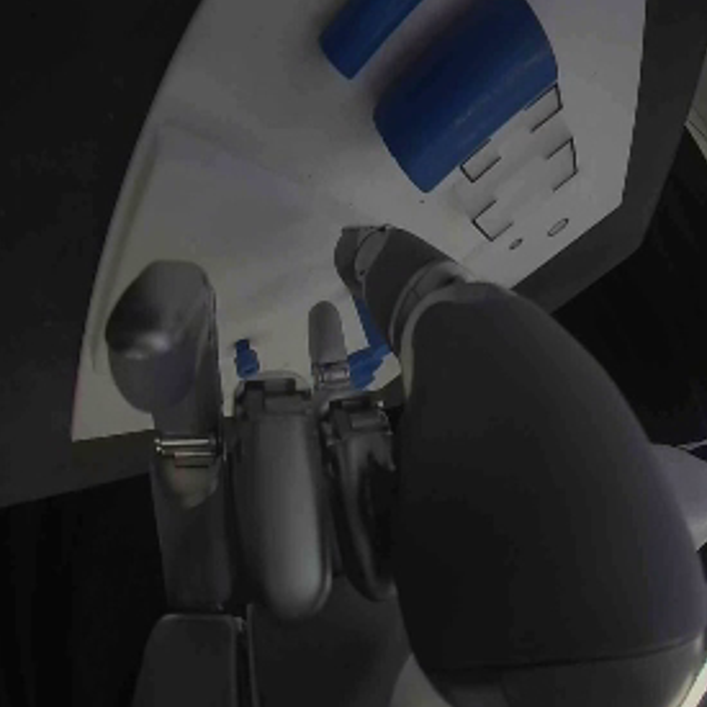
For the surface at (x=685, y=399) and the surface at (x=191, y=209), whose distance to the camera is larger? the surface at (x=685, y=399)
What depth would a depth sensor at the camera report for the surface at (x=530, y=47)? approx. 8.3 centimeters
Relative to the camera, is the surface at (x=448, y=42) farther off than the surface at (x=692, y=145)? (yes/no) no
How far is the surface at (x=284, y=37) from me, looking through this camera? approx. 9.0 centimeters
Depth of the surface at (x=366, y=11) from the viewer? approx. 7.9 centimeters
